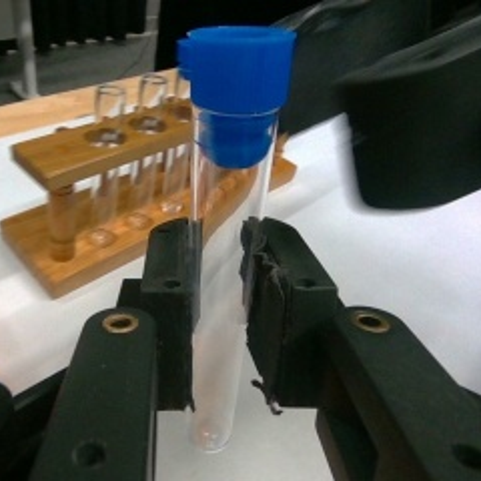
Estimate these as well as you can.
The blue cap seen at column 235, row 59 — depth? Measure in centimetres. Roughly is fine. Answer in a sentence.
The blue cap seen at column 235, row 59 sits about 6cm away.
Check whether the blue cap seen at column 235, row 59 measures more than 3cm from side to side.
No
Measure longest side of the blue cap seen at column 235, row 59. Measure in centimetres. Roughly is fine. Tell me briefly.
Best guess, 2cm.
